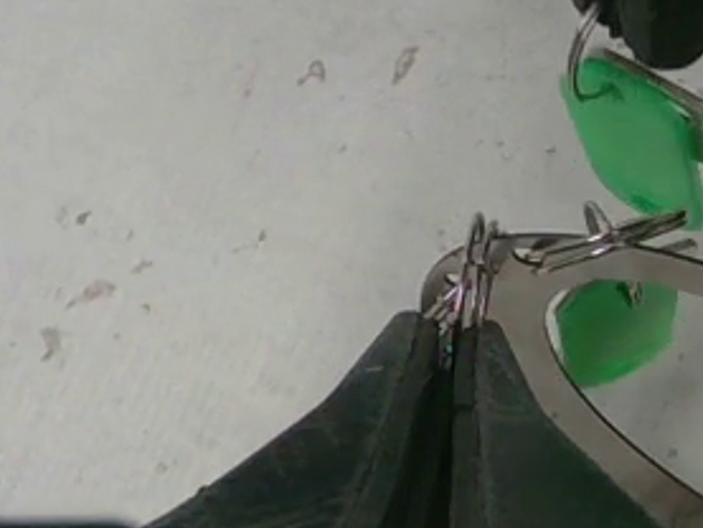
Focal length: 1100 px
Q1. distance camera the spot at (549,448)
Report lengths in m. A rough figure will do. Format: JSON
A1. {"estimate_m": 0.10}

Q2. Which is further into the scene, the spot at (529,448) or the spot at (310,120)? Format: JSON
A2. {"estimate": "spot at (310,120)"}

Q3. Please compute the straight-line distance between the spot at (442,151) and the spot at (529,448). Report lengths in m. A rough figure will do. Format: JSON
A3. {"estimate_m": 0.18}

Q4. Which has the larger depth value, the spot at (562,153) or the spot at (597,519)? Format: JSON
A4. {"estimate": "spot at (562,153)"}

